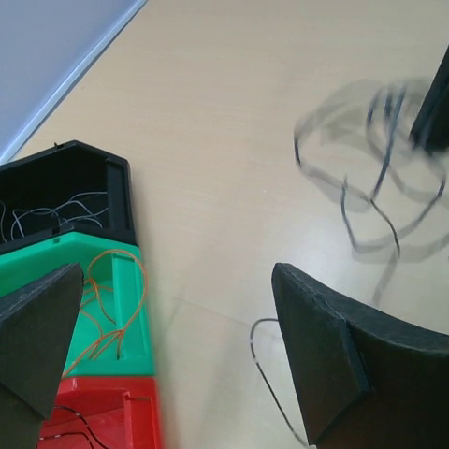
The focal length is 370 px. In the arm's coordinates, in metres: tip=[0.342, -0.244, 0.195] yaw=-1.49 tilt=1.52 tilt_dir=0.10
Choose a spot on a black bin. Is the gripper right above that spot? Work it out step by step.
Black bin: at (6, 208)
Where the gripper would land: (246, 377)
Error right in the picture ≈ -0.248 m
Error up in the picture ≈ 0.189 m
Picture right, in the arm's axes = (cos(yaw), sin(yaw)) = (cos(-1.49), sin(-1.49)) = (0.081, -0.997)
Picture up, in the arm's axes = (-sin(yaw), cos(yaw)) = (0.997, 0.081)
Move = error right · picture right + error up · picture up = -0.248 · (0.081, -0.997) + 0.189 · (0.997, 0.081) = (0.168, 0.263) m
Goal = tip + move = (0.342, -0.244) + (0.168, 0.263) = (0.510, 0.019) m
Distance to move = √(0.168² + 0.263²) = 0.312 m
Lined up (within 0.02 m)? 0.312 ≥ 0.02, so no
